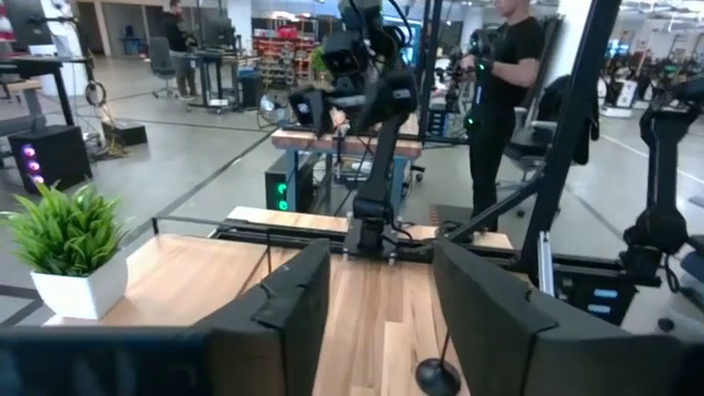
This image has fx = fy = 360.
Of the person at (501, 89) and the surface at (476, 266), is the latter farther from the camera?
no
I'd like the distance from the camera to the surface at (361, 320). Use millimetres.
It's 658 millimetres away.
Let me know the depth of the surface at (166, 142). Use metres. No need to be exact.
Roughly 4.68 metres.
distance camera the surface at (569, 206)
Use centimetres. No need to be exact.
Roughly 334 centimetres.
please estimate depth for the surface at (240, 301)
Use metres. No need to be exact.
Roughly 0.07 metres.
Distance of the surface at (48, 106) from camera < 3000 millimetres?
no
